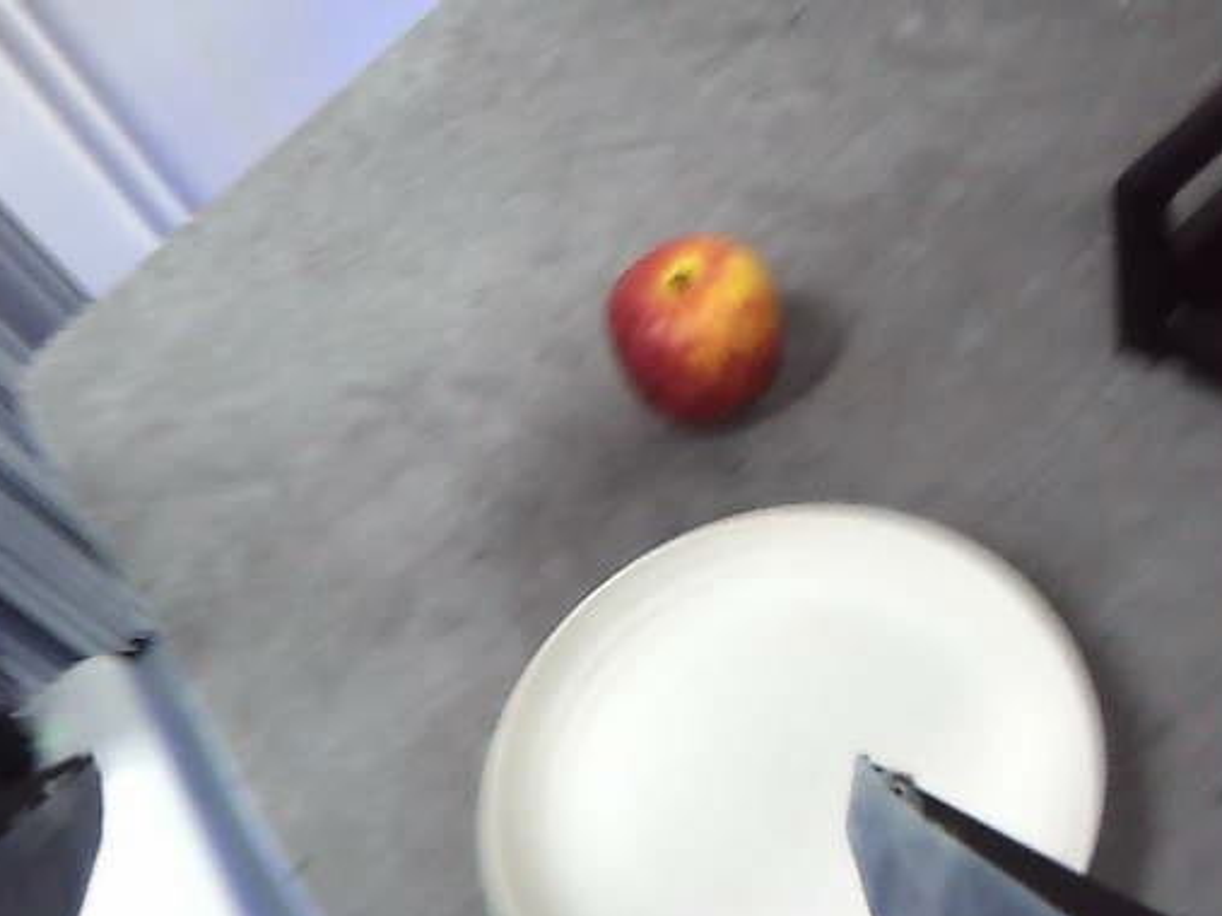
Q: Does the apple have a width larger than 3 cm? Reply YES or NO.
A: YES
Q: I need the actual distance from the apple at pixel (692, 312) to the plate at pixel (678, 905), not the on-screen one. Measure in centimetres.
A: about 23.1 cm
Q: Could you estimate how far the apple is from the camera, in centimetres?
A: about 44.1 cm
